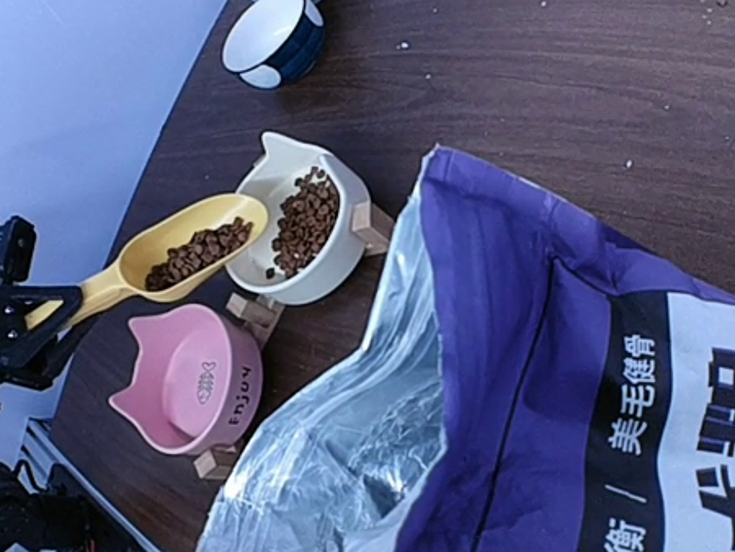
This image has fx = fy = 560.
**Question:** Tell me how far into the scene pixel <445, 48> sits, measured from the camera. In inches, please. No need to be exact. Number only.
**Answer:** 18

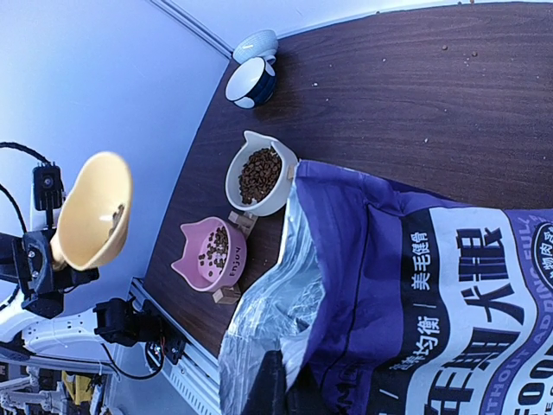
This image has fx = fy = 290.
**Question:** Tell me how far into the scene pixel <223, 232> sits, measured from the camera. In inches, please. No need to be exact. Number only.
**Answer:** 20

